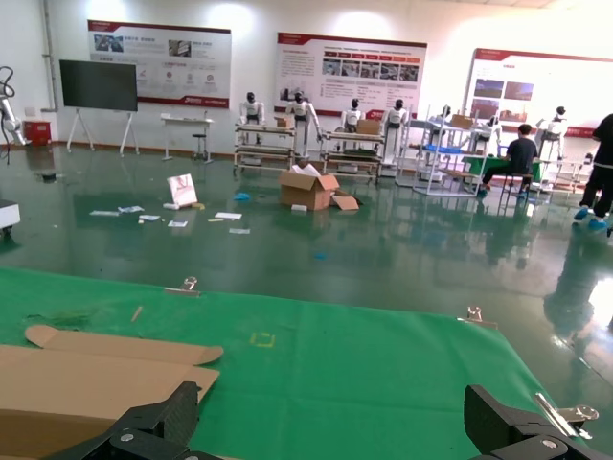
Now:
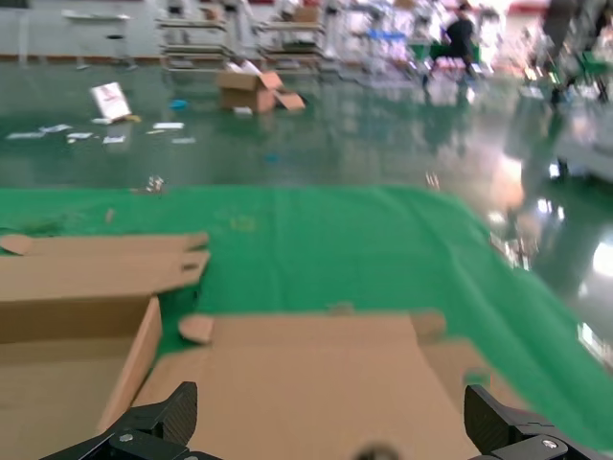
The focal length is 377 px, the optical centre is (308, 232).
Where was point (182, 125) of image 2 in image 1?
[240, 216]
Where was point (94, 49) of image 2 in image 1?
[180, 144]
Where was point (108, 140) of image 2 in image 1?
[172, 224]
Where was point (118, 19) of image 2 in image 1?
[204, 122]
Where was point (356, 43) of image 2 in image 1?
[414, 154]
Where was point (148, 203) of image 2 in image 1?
[177, 304]
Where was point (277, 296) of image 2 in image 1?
[278, 438]
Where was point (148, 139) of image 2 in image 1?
[208, 226]
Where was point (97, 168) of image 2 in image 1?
[157, 249]
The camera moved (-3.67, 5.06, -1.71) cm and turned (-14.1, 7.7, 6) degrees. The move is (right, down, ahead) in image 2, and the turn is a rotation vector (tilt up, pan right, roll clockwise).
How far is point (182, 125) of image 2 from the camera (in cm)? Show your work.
In image 1: (240, 216)
Lens distortion: small
With the camera's turn undone = (240, 216) rotated by (14.1, -7.7, -6) degrees = (175, 129)
Shift in x = 175 − 182 = -7 px, too small to triangulate
Depth by eye ≈ 383.2 cm
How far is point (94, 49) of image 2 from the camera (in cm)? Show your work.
In image 1: (180, 144)
Lens distortion: small
With the camera's turn undone = (180, 144) rotated by (14.1, -7.7, -6) degrees = (89, 48)
Shift in x = 89 − 94 = -5 px, too small to triangulate
Depth by eye ≈ 602.0 cm
